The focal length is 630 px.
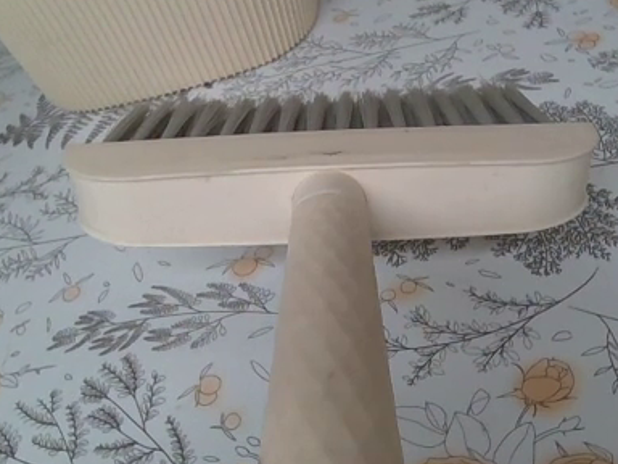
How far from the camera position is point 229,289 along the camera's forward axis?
0.284m

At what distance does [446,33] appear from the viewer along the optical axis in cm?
37.2

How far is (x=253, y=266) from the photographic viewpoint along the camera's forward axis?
0.950ft

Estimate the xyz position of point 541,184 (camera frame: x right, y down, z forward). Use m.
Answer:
(0.063, -0.013, 0.170)

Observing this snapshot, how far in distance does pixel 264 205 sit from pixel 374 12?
27.5cm

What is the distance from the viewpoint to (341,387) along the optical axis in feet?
0.313

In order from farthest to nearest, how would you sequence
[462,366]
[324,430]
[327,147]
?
[462,366] > [327,147] > [324,430]

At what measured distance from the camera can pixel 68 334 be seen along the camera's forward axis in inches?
11.47

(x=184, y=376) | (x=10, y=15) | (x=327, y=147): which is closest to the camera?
(x=327, y=147)

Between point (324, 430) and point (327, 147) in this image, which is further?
point (327, 147)

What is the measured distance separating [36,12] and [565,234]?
0.303 meters

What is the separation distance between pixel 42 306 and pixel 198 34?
6.99 inches

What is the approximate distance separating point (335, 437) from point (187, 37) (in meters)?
0.329

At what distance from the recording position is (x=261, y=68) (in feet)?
1.304

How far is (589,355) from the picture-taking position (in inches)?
8.68

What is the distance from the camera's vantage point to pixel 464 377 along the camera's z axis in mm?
227

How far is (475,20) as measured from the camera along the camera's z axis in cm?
37.3

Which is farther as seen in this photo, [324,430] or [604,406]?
[604,406]

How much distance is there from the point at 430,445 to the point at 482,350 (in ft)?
0.137

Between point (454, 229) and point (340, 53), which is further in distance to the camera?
point (340, 53)

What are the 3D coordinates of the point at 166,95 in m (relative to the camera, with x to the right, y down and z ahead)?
(-0.090, -0.086, 0.404)

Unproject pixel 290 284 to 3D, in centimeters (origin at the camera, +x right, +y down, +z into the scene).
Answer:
(-0.4, 1.1, 12.8)

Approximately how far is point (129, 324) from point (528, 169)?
0.193m
